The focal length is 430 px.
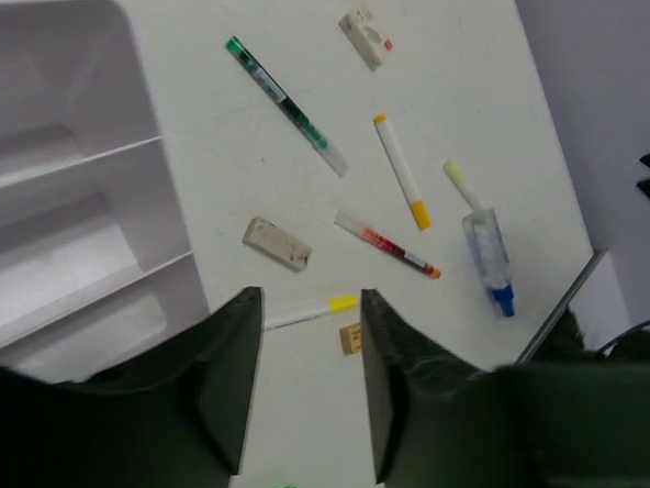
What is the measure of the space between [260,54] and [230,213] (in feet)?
0.442

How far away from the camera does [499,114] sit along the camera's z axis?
1.858ft

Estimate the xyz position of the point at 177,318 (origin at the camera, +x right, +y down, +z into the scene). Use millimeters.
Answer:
(-91, 46, 266)

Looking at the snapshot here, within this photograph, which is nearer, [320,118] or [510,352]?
[320,118]

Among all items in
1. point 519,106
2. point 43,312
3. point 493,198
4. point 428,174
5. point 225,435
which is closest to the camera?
point 225,435

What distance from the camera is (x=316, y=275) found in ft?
1.181

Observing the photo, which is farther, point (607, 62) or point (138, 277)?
point (607, 62)

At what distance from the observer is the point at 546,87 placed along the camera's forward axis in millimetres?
688

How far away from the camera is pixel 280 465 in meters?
0.321

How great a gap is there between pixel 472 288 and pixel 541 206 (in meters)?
0.214

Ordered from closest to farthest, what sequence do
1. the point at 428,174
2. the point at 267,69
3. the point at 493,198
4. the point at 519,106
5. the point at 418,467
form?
the point at 418,467
the point at 267,69
the point at 428,174
the point at 493,198
the point at 519,106

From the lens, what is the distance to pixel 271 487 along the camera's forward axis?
1.033 feet

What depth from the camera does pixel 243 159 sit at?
329 millimetres

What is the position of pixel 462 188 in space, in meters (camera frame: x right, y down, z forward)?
(0.158, -0.064, 0.495)

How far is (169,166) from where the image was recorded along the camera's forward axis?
18.3cm

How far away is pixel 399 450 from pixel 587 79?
748mm

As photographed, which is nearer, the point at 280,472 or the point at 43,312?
the point at 43,312

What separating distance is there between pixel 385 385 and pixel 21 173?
25.0 cm

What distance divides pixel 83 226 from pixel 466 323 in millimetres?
386

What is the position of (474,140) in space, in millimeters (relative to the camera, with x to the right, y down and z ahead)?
(183, -126, 525)

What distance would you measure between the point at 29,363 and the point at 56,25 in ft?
0.581

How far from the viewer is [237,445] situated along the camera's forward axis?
0.360 feet

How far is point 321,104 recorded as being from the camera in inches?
15.01
